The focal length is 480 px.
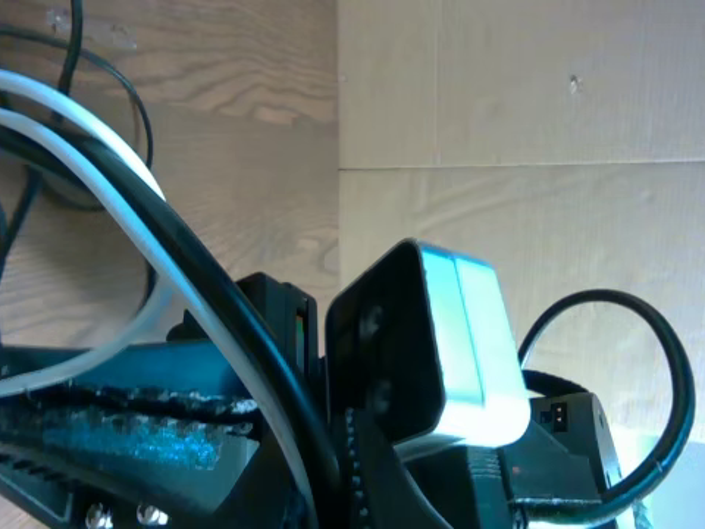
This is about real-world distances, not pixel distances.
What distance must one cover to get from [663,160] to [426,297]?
72.0 cm

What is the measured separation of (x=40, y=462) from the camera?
9.4 centimetres

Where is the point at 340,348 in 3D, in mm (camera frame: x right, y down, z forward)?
(-3, 21, 121)

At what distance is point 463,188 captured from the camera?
774 millimetres

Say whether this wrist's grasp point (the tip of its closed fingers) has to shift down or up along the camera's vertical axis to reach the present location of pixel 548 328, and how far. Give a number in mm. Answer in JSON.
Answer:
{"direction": "down", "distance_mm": 66}

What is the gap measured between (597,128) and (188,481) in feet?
2.426

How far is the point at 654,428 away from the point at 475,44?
0.639 m

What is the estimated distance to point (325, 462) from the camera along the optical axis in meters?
0.074

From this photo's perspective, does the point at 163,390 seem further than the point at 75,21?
No

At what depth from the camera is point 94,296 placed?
368 mm

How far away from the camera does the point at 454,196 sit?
0.781 meters

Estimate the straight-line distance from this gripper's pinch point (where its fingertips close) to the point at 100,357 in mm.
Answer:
53

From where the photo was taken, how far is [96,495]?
11.9cm

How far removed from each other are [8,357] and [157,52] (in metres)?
0.397

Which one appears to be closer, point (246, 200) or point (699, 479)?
point (246, 200)

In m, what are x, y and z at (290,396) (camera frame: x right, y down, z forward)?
(-0.010, 0.020, 0.072)

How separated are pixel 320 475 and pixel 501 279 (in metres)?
0.746

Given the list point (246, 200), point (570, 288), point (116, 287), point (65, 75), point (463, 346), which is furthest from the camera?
point (570, 288)

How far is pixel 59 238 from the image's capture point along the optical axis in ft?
1.102

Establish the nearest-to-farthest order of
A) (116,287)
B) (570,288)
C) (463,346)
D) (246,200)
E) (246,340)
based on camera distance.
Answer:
(246,340), (463,346), (116,287), (246,200), (570,288)

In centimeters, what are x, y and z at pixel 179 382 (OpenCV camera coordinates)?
(-4.1, 2.8, 11.1)

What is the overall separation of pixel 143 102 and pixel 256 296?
33.9cm

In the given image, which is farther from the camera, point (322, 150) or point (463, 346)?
point (322, 150)

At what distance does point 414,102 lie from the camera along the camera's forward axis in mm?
775

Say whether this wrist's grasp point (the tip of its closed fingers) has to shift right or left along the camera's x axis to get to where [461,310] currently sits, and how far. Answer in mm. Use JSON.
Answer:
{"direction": "right", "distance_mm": 28}

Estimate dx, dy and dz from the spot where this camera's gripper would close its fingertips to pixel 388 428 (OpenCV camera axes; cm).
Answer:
(1.3, 0.0, 0.3)

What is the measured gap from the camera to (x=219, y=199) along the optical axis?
517 millimetres
